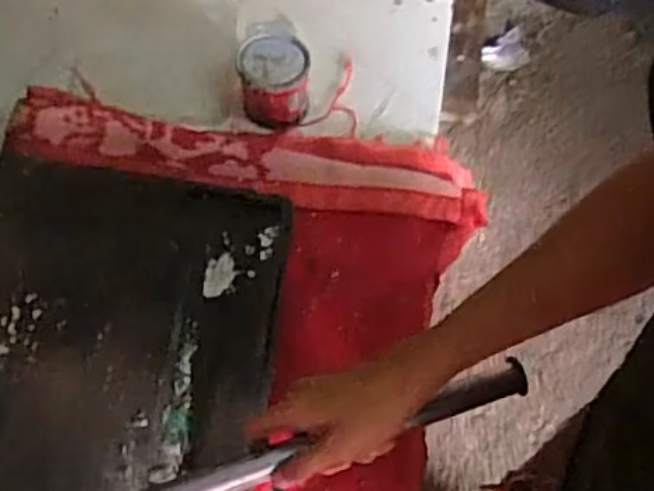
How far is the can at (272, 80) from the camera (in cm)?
82.3
